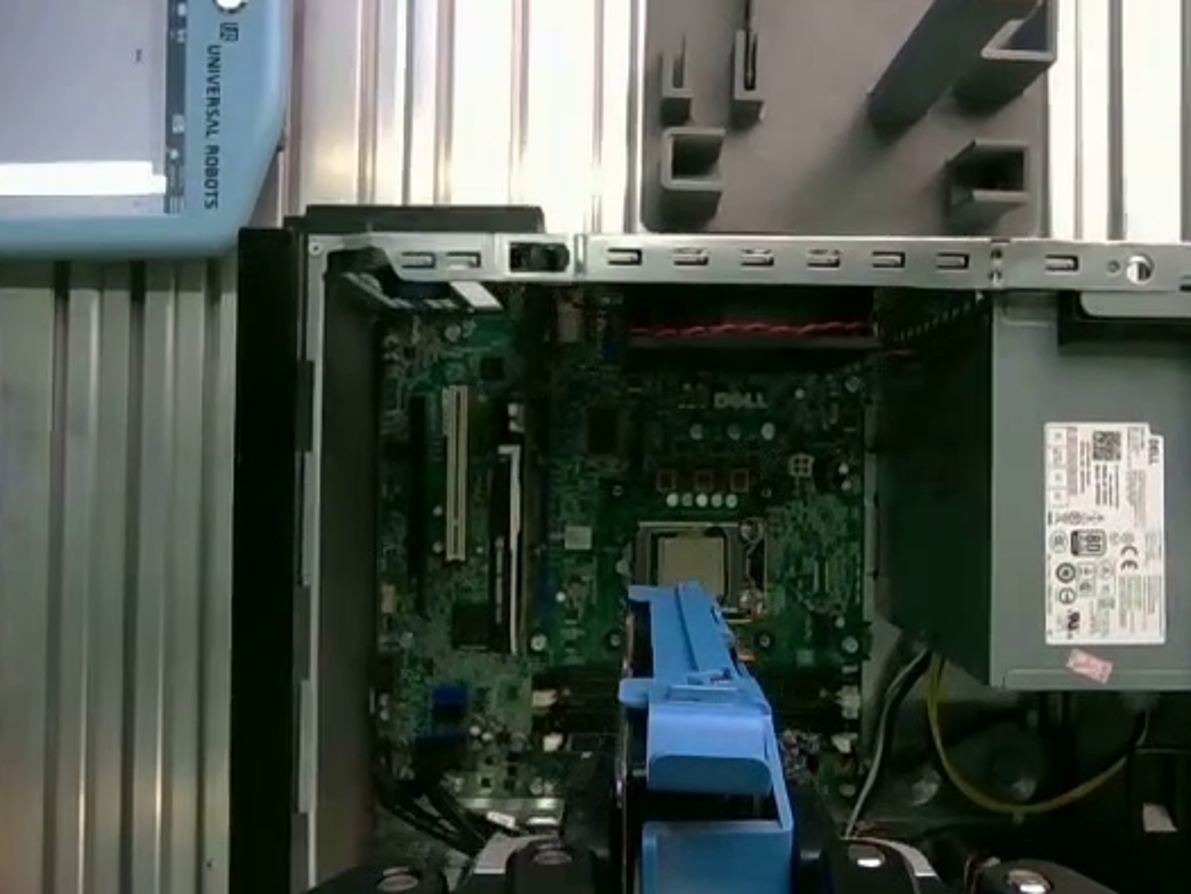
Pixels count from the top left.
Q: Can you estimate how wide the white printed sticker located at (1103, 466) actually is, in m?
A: 0.041 m.
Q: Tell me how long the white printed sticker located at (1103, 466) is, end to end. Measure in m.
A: 0.076 m.
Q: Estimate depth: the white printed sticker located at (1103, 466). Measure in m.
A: 0.313 m.
